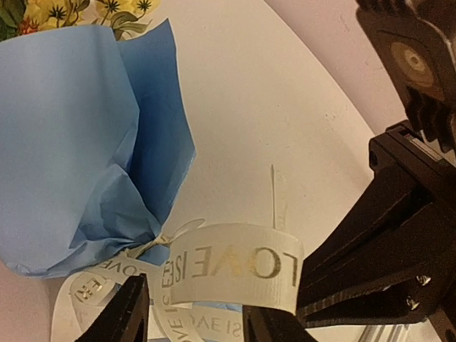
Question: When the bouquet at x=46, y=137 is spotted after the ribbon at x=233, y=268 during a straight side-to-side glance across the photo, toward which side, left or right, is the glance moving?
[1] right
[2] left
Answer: [2]

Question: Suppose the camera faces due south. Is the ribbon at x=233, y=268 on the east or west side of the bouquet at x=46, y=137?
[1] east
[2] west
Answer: [2]

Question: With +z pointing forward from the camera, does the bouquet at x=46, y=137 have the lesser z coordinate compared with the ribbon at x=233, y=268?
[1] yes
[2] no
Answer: [2]

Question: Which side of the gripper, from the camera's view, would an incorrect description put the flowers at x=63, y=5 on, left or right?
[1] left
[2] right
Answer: [2]

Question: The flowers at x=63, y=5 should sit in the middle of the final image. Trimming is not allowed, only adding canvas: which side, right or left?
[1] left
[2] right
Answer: [1]

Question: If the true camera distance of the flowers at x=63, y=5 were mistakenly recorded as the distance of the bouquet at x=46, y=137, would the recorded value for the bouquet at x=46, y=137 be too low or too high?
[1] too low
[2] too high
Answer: [2]

